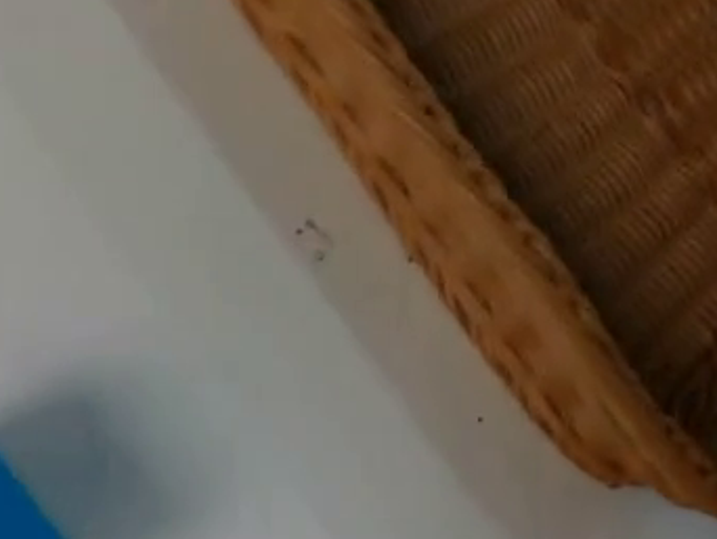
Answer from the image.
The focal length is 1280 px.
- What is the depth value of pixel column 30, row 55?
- About 39.6 centimeters
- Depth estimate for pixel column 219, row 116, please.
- About 42.2 centimeters
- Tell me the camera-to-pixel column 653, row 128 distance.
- About 52.1 centimeters
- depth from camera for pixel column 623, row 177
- About 50.1 centimeters
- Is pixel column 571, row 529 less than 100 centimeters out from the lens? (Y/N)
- Y
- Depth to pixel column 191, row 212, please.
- About 40.1 centimeters
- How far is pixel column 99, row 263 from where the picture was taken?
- About 37.7 centimeters
